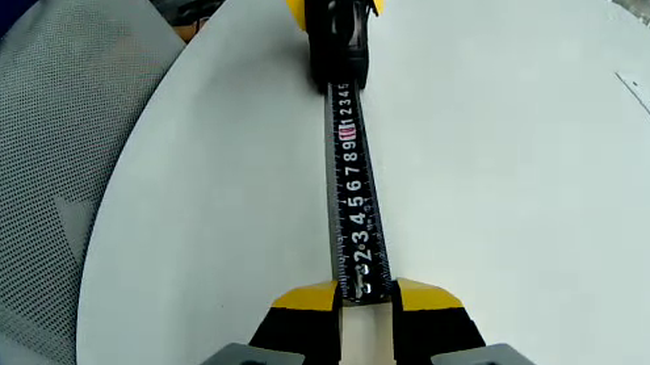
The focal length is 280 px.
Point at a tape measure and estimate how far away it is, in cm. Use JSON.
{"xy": [363, 265], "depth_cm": 11.8}
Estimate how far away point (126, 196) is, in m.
0.165
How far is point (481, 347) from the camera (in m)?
0.057
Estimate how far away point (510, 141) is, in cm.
18.3
